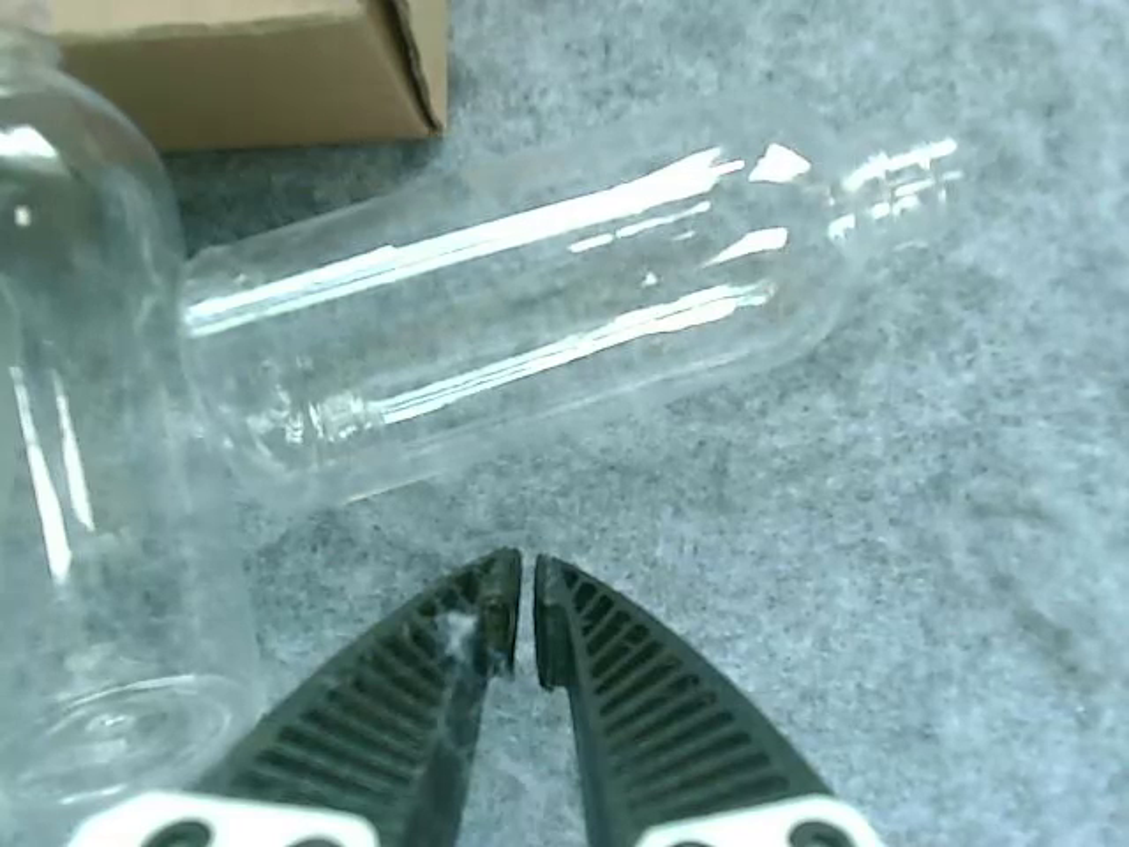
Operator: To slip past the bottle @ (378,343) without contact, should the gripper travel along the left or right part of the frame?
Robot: right
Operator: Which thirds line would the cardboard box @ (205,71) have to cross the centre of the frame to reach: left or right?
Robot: right
